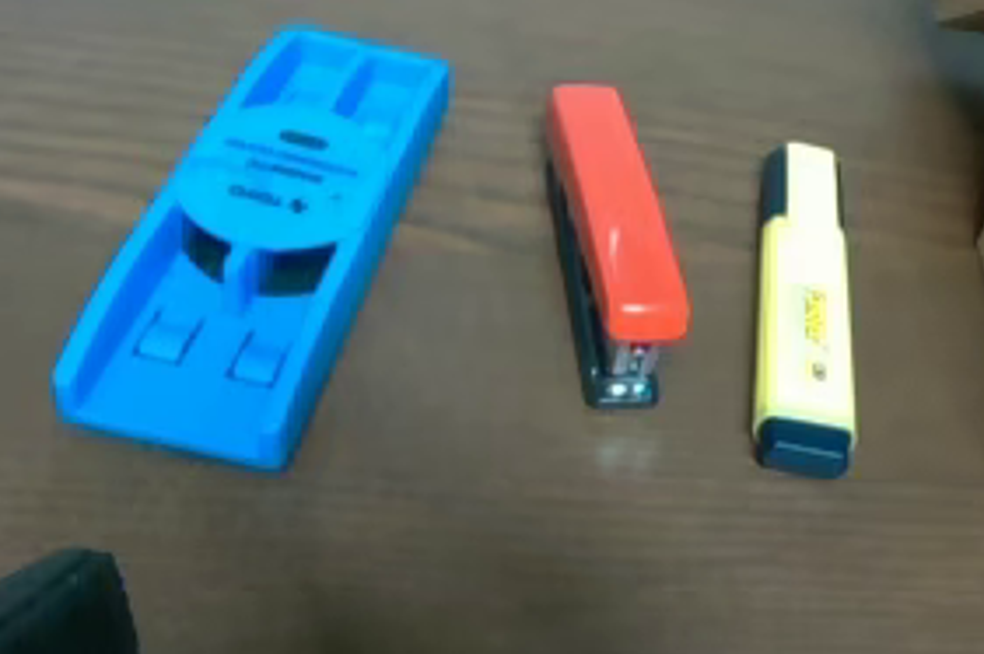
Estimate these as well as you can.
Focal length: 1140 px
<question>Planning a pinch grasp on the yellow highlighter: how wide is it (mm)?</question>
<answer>24 millimeters</answer>
